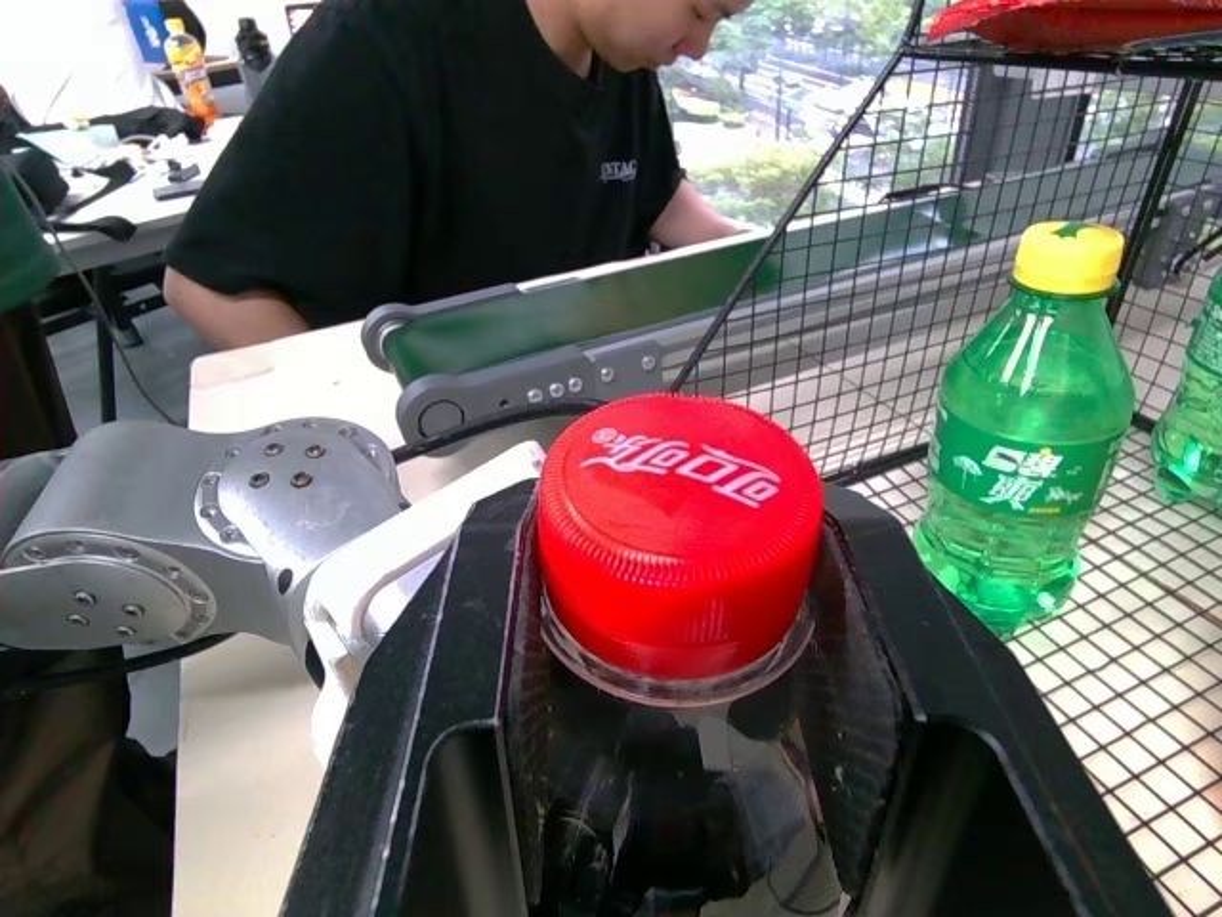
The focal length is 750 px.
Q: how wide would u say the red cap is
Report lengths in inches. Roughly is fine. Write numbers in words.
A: one inch
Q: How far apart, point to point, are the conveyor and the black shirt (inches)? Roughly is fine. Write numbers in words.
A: fourteen inches
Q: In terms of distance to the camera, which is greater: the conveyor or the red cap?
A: the conveyor
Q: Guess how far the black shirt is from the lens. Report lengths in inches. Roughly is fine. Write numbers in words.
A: twenty-seven inches
